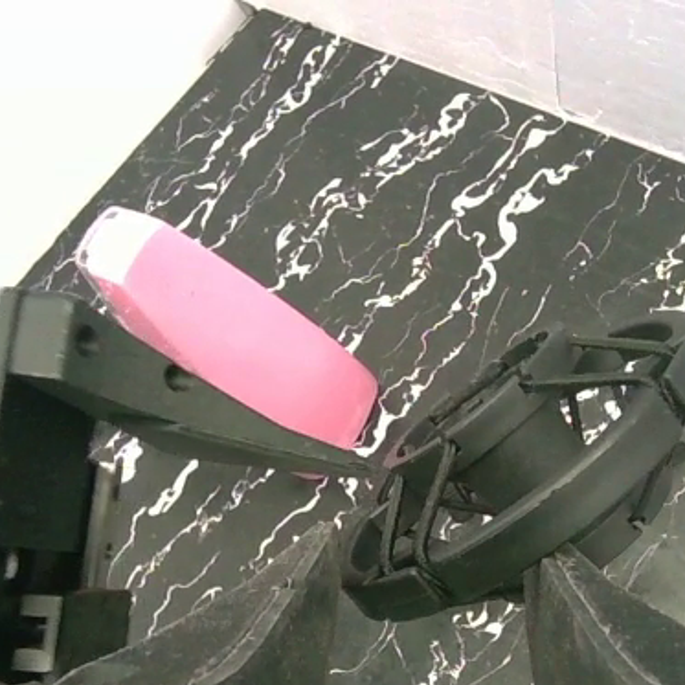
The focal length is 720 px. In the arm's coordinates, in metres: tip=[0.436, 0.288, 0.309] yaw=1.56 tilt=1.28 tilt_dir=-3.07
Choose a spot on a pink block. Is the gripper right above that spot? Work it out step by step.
Pink block: at (177, 294)
Spot straight below the gripper: (572, 679)
Offset right in the image ≈ -0.166 m
Offset up in the image ≈ 0.172 m
Image right, in the arm's axes = (cos(yaw), sin(yaw)) = (cos(1.56), sin(1.56)) = (0.011, 1.000)
Image up, in the arm's axes = (-sin(yaw), cos(yaw)) = (-1.000, 0.011)
Move = offset right * image right + offset up * image up = -0.166 * (0.011, 1.000) + 0.172 * (-1.000, 0.011) = (-0.174, -0.164) m
Goal = tip + move = (0.436, 0.288) + (-0.174, -0.164) = (0.262, 0.124) m
Distance to move = sqrt((-0.174)^2 + (-0.164)^2) = 0.239 m
Lined up (within 0.02 m)? 0.239 >= 0.02, so no
